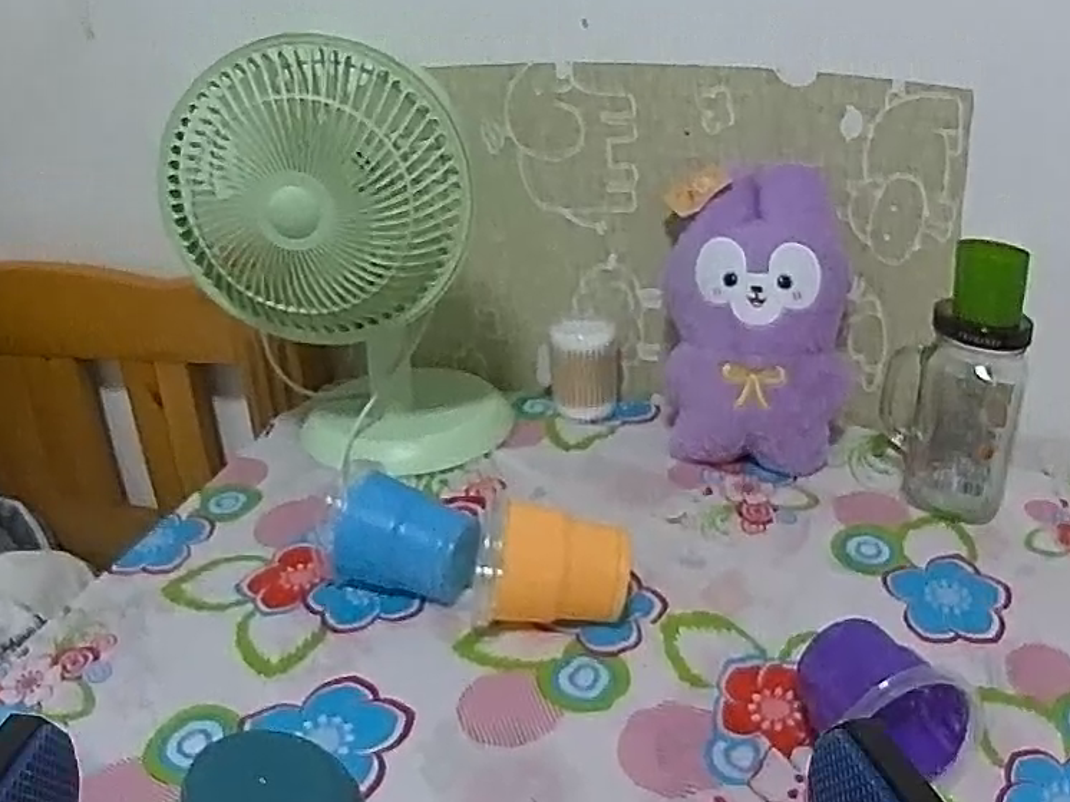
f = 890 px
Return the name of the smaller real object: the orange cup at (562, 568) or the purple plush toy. the orange cup
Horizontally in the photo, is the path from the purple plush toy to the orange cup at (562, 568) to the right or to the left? left
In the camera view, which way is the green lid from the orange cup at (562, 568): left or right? right
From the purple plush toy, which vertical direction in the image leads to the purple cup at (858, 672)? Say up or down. down
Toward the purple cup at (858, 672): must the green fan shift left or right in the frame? right
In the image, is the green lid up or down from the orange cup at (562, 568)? up
